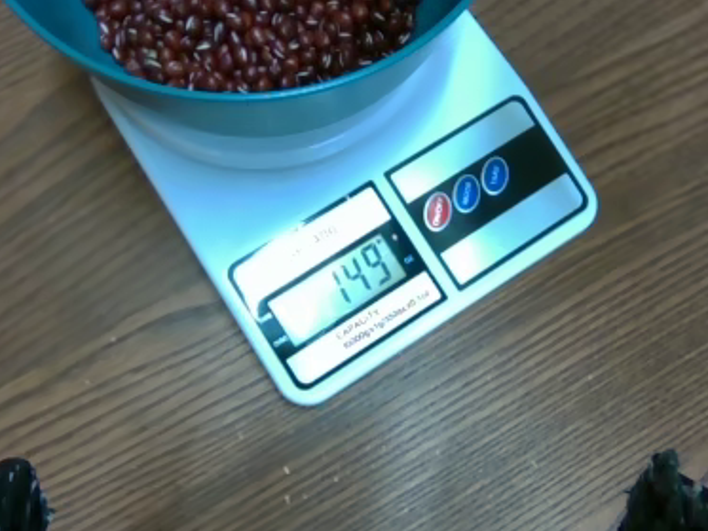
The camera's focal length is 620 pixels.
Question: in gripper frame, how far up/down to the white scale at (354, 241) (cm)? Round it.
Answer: down: 2 centimetres

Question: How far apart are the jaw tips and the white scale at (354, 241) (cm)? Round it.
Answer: 16 centimetres

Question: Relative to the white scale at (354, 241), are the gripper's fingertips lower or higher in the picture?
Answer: lower

